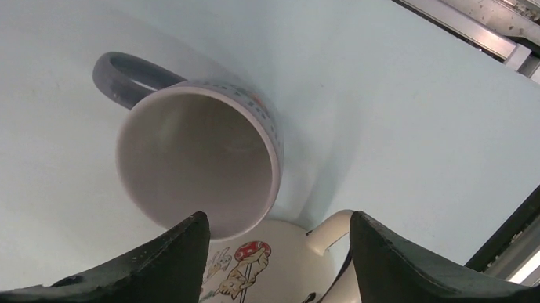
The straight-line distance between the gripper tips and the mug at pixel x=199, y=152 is 7.0 cm.
